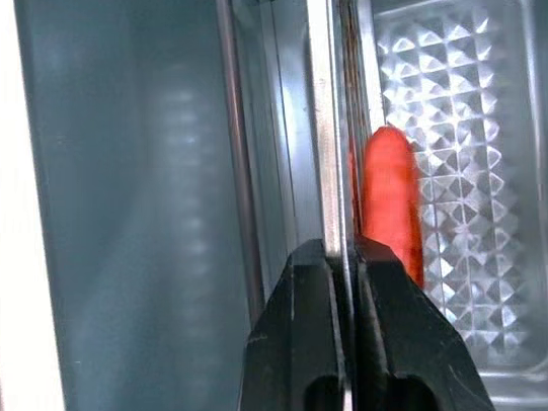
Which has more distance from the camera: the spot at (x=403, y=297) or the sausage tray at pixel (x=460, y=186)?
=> sausage tray at pixel (x=460, y=186)
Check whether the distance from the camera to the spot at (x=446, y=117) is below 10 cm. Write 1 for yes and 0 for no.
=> 0
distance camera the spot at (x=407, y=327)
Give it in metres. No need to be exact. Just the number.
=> 0.06
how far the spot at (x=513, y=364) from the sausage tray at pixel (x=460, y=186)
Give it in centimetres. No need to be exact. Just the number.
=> 13
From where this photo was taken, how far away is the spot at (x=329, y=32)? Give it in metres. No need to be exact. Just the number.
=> 0.08
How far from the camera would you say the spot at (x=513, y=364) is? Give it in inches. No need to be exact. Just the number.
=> 10
